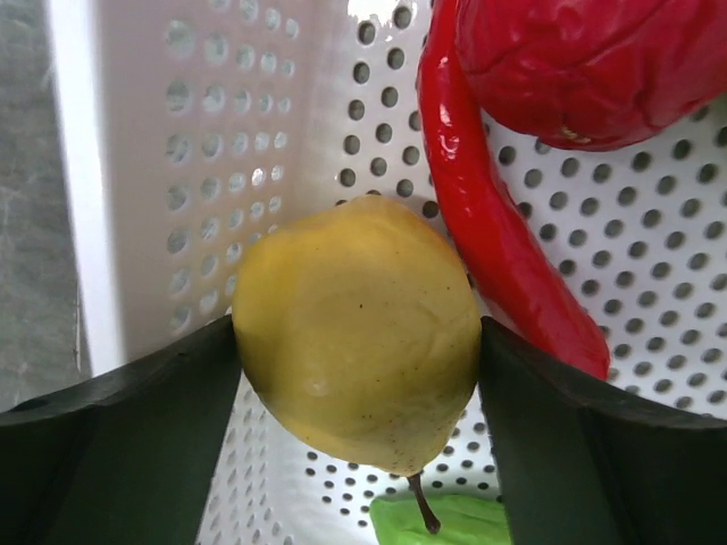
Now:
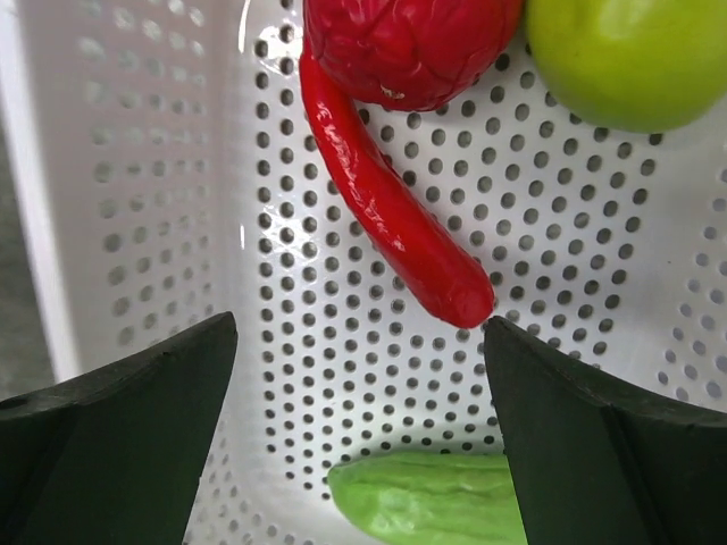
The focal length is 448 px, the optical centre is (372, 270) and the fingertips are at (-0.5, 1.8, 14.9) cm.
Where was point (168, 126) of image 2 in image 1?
[250, 87]
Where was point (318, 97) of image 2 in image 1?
[442, 99]
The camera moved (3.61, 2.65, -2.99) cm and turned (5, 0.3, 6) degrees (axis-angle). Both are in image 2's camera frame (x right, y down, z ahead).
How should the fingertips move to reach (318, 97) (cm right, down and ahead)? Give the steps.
In image 1: (442, 99)
Lens distortion: small
Without the rotation = (442, 99) rotated by (-5, -0.3, -6) degrees = (422, 137)
Disparity in x = 422 - 318 = 104 px
Pixels from centre = 422 - 372 = 50 px
Depth = (focal length · move right - pixels from centre · move ahead) / disparity = (448 · 3.61 - 50 · (-2.99)) / 104 = (1617.28 - (-149.5)) / 104 = 1766.78 / 104 = 17.0 cm
Right of the camera = (x - centre x) · depth / focal length = (318 - 372) · 17.0 / 448 = -2.0 cm
Down from the camera = (y - centre y) · depth / focal length = (97 - 270) · 17.0 / 448 = -6.6 cm
From the fingertips = (right, down, depth) - fingertips = (-2.0, -6.6, 17.0) - (-0.5, 1.8, 14.9) = (-1.5, -8.4, 2.1) cm
Between the fingers? no
